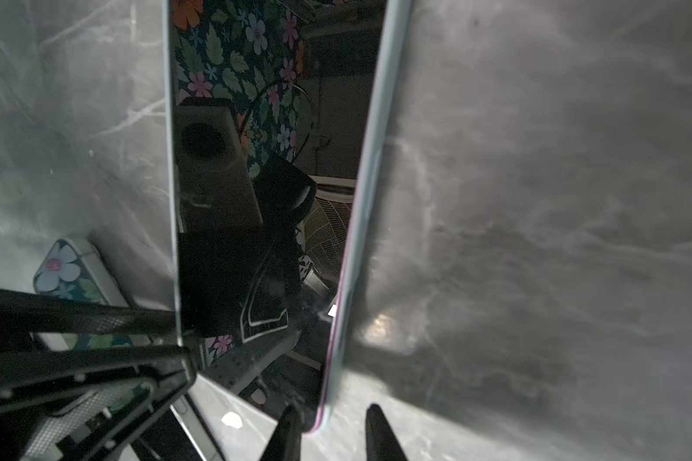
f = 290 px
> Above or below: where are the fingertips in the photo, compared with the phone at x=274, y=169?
Below.
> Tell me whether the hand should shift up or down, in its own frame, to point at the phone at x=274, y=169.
Up.
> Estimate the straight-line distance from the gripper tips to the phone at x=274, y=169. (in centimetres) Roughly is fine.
8 centimetres.
